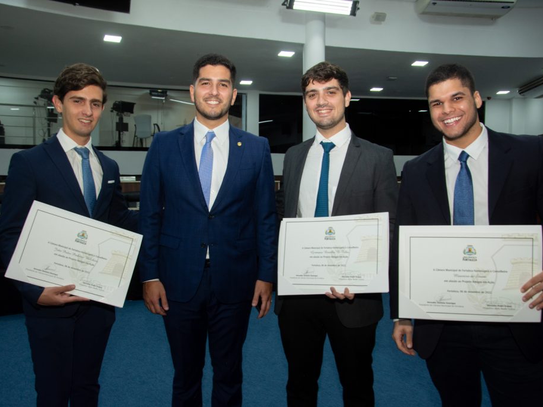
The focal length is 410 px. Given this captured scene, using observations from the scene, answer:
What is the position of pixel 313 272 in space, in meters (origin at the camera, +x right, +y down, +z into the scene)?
(0.16, 0.25, 1.52)

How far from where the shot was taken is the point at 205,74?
1708 millimetres

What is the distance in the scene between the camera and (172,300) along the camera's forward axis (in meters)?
1.66

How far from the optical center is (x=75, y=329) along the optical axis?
1559 millimetres

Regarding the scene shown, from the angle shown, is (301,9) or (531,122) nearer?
(301,9)

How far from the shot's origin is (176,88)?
383 inches

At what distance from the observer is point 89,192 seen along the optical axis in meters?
1.61

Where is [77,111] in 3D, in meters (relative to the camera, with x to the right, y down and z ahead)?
(-0.76, -0.36, 1.62)

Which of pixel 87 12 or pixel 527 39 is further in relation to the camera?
pixel 527 39

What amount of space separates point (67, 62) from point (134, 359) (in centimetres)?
650

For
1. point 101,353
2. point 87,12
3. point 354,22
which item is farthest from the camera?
point 354,22

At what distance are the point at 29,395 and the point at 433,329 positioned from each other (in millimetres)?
2359

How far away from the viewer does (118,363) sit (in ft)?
9.49

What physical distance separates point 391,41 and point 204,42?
114 inches

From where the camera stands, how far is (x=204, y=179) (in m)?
1.70

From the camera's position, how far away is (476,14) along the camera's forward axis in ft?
19.8

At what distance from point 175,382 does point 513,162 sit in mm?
1504

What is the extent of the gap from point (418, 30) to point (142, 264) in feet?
21.1

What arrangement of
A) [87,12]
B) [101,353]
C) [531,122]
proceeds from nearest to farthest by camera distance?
[101,353] < [87,12] < [531,122]

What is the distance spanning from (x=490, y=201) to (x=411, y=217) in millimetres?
268

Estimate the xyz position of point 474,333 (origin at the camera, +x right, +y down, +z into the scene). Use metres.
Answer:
(0.64, 0.41, 1.30)

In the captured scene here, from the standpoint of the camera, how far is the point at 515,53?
679 cm

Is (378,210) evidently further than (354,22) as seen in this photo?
No
